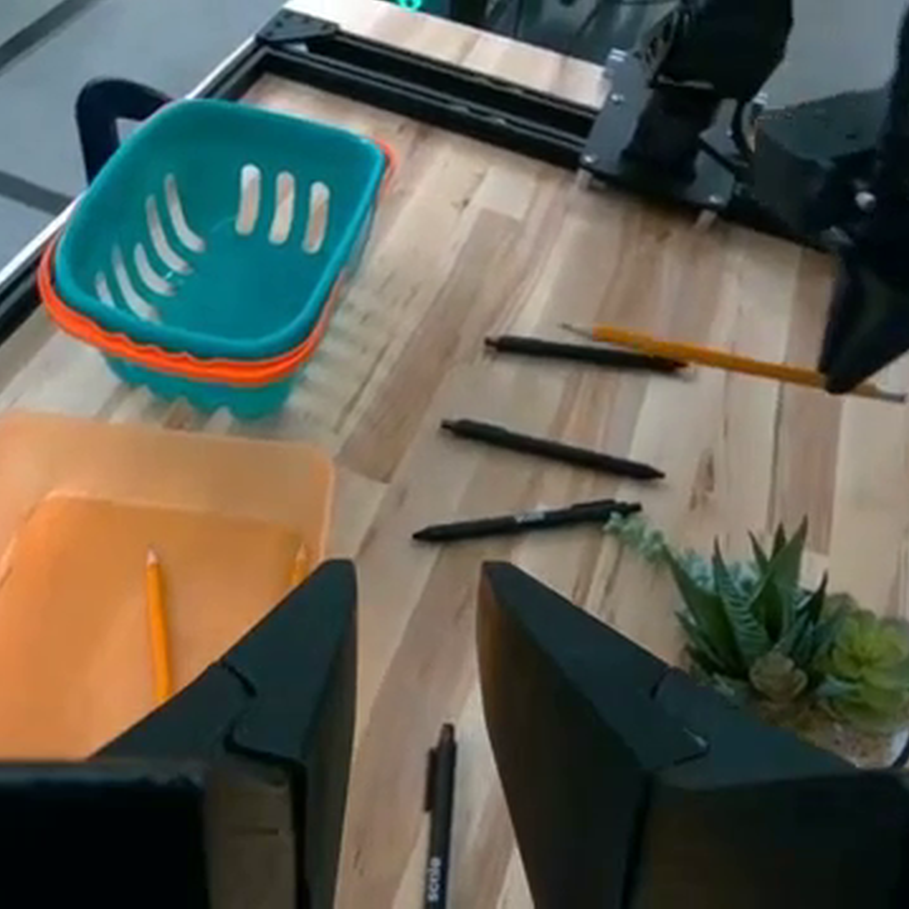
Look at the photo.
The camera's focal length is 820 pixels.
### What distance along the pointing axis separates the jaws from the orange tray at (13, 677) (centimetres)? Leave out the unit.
25.6

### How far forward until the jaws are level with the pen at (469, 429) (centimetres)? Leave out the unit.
40.9

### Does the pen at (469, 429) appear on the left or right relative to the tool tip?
right

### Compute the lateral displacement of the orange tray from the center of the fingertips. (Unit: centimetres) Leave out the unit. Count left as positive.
18.5

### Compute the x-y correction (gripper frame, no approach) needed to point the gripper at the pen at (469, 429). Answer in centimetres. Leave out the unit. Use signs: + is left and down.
(-6.2, 10.7)

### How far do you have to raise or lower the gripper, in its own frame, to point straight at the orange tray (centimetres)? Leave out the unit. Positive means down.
19.1

